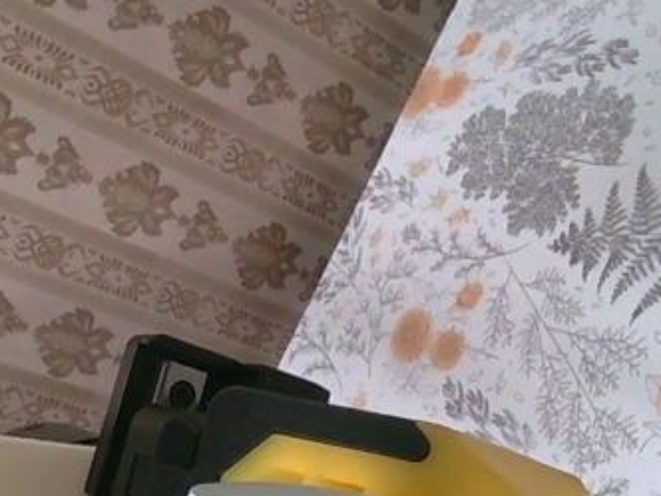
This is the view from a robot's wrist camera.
the surface at (124, 206) z-depth	67.0 centimeters
the surface at (419, 216) z-depth	61.3 centimeters
the surface at (229, 323) z-depth	74.3 centimeters
the surface at (120, 118) z-depth	65.1 centimeters
